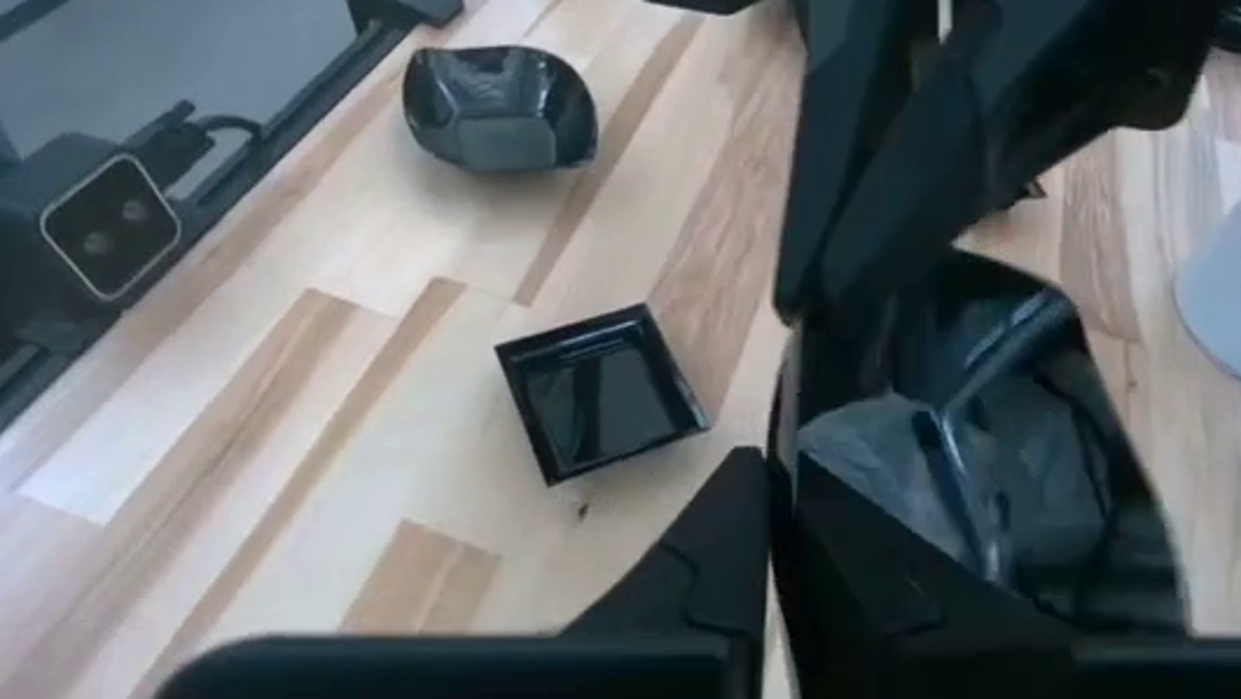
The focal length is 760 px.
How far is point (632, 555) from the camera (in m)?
0.26
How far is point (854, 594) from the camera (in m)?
0.07
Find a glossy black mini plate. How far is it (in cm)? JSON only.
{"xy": [606, 403], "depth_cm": 28.7}
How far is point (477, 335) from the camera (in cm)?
30.8
